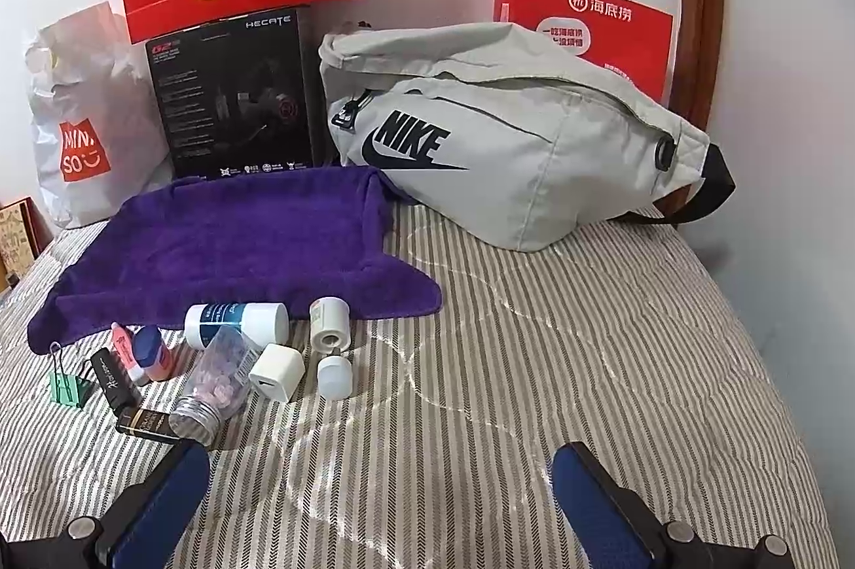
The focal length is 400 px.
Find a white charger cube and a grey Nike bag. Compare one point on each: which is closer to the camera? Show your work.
White charger cube: at (276, 373), depth ≈ 25.2 cm
Grey Nike bag: at (503, 144), depth ≈ 30.6 cm
Compare the depths: 25.2 < 30.6
Answer: white charger cube
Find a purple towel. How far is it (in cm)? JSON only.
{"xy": [241, 250], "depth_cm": 38.8}
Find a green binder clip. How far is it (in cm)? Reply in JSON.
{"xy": [69, 388], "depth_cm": 26.0}
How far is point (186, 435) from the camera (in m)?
0.221
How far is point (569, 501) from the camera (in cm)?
9.5
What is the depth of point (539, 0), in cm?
31.6
